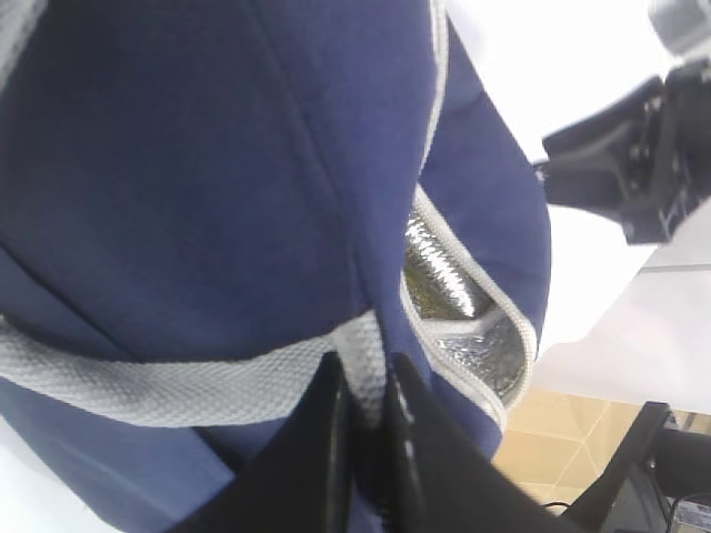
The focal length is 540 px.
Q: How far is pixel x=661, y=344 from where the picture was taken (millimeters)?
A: 1054 mm
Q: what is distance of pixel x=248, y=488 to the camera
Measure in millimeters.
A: 70 mm
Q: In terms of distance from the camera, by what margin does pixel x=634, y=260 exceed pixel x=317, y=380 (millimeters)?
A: 485 mm
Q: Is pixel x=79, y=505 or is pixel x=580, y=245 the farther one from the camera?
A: pixel x=580, y=245
